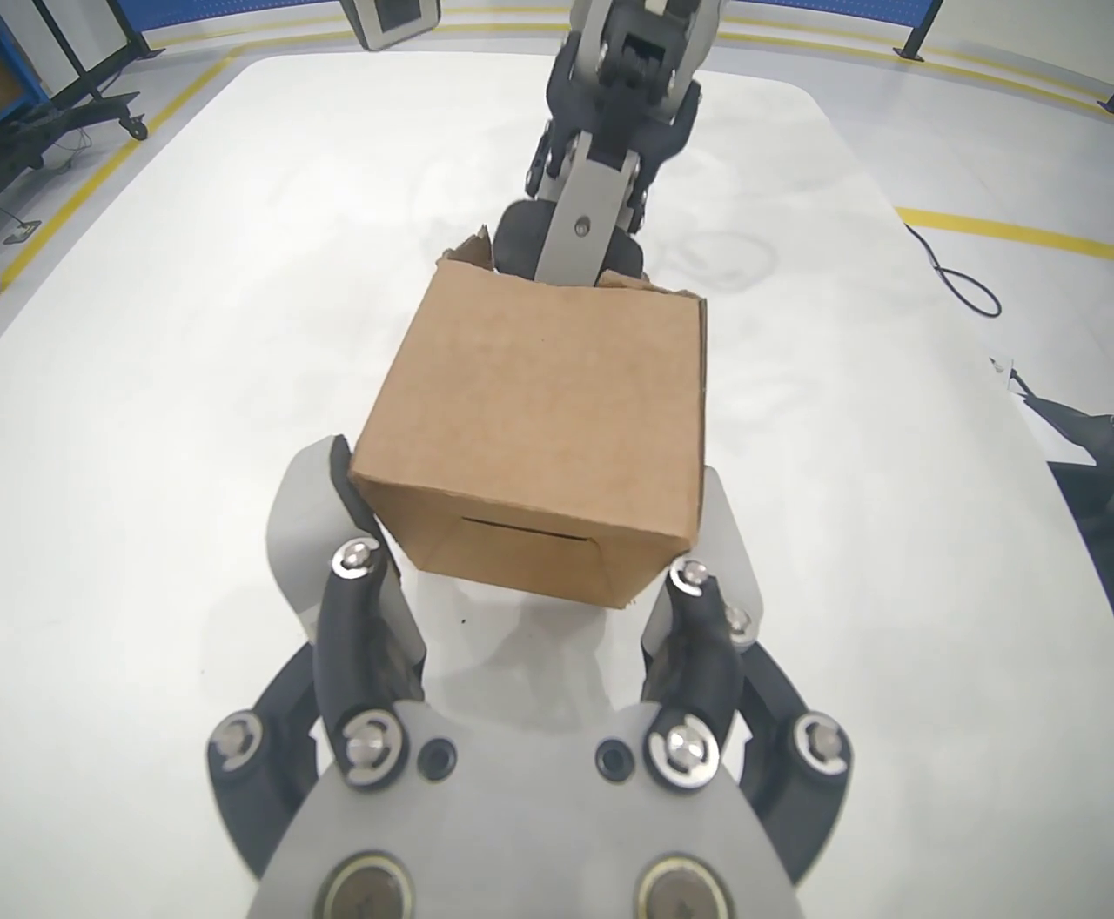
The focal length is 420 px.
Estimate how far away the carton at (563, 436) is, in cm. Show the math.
Actual size ≈ 7.6 cm
Edges: (374, 403), (703, 462)
Size in the image = √((703 - 374)² + (462 - 403)²) = 334 px
Depth = focal length · actual size / size in the image = 420 · 7.6 / 334 = 9.6 cm
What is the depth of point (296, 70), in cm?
39.1
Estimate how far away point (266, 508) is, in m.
0.174
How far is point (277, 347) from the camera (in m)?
0.216
